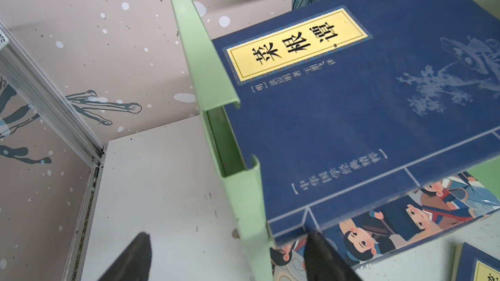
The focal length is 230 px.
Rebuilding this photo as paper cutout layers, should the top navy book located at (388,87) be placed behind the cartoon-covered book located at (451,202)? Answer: no
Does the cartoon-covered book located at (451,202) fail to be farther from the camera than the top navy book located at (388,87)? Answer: no
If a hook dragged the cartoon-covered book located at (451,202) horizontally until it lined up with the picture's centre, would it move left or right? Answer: left
